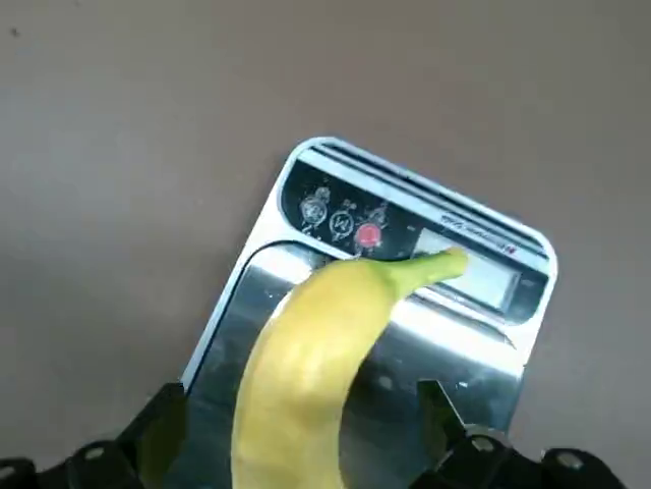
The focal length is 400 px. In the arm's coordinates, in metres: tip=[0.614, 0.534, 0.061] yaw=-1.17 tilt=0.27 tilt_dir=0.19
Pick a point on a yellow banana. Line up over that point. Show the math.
Yellow banana: at (316, 358)
Where the gripper would land: (305, 384)
Offset right in the image ≈ 0.004 m
Offset up in the image ≈ 0.012 m
Image right, in the arm's axes = (cos(yaw), sin(yaw)) = (cos(-1.17), sin(-1.17)) = (0.390, -0.921)
Image up, in the arm's axes = (-sin(yaw), cos(yaw)) = (0.921, 0.390)
Move = offset right · image right + offset up · image up = 0.004 · (0.390, -0.921) + 0.012 · (0.921, 0.390) = (0.013, 0.001) m
New position = tip + move = (0.614, 0.534) + (0.013, 0.001) = (0.627, 0.535) m
Distance to move = √(0.013² + 0.001²) = 0.013 m
Lined up before moving (within 0.02 m)? 0.013 < 0.02, so yes
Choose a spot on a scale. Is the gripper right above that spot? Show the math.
Scale: at (427, 245)
Where the gripper would land: (305, 384)
Offset right in the image ≈ 0.061 m
Offset up in the image ≈ 0.060 m
Image right, in the arm's axes = (cos(yaw), sin(yaw)) = (cos(-1.17), sin(-1.17)) = (0.390, -0.921)
Image up, in the arm's axes = (-sin(yaw), cos(yaw)) = (0.921, 0.390)
Move = offset right · image right + offset up · image up = 0.061 · (0.390, -0.921) + 0.060 · (0.921, 0.390) = (0.079, -0.033) m
New position = tip + move = (0.614, 0.534) + (0.079, -0.033) = (0.693, 0.501) m
Distance to move = √(0.079² + (-0.033)²) = 0.086 m
Lined up (within 0.02 m)? 0.086 ≥ 0.02, so no
